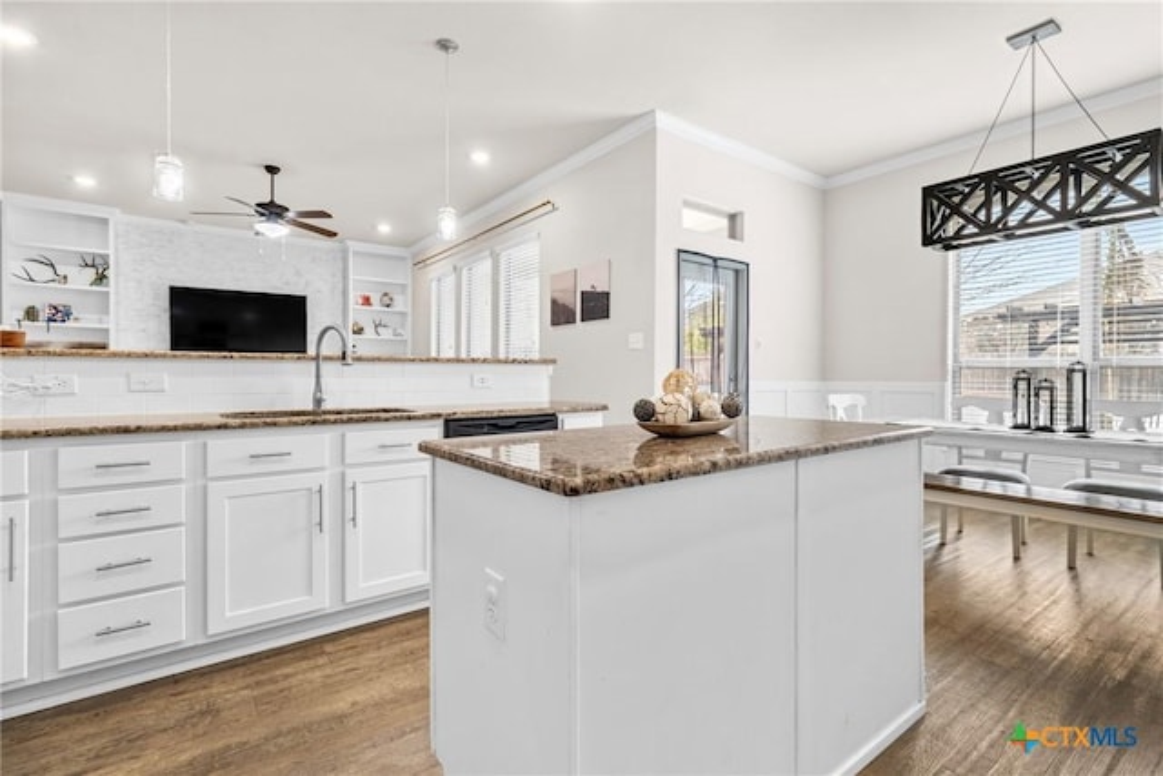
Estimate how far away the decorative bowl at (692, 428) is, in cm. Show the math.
Endpoints: (638, 426), (735, 422)
Real span ≈ 26.1 cm
Apparent span = √((735 - 638)² + (426 - 422)²) = 97 px
Focal length ≈ 560 px
Distance = focal length · real span / apparent span = 560 · 26.1 / 97 = 150.7 cm
